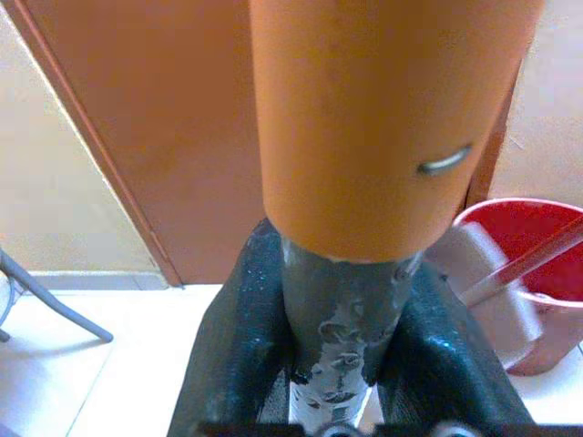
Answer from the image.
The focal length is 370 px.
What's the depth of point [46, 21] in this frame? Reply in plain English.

The camera sees point [46, 21] at a depth of 642 mm.

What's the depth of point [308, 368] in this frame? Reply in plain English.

The camera sees point [308, 368] at a depth of 68 mm.

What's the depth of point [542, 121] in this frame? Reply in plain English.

The camera sees point [542, 121] at a depth of 661 mm.

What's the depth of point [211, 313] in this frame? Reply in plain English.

The camera sees point [211, 313] at a depth of 63 mm.

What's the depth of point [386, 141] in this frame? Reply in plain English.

The camera sees point [386, 141] at a depth of 46 mm.

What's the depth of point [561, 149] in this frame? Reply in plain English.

The camera sees point [561, 149] at a depth of 696 mm.

